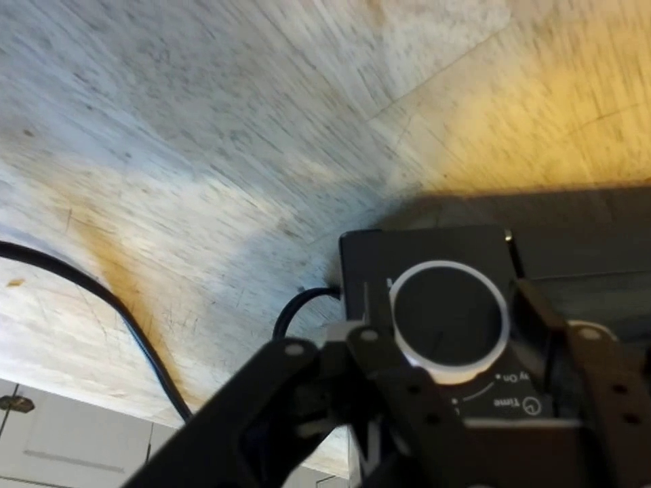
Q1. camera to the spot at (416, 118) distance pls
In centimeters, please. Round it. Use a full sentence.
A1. In camera coordinates, the spot at (416, 118) has a depth of 20 cm.

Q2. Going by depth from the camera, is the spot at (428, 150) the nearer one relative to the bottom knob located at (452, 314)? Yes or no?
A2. no

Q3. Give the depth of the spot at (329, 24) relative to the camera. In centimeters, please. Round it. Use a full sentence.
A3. Along the camera's viewing axis, the spot at (329, 24) is 17 cm out.

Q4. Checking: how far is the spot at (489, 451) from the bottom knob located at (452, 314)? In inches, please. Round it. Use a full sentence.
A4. The bottom knob located at (452, 314) lies at a distance from the spot at (489, 451) of about 4 in.

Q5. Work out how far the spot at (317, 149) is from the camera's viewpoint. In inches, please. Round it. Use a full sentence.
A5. In camera coordinates, the spot at (317, 149) has a depth of 8 in.

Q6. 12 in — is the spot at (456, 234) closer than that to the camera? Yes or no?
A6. yes

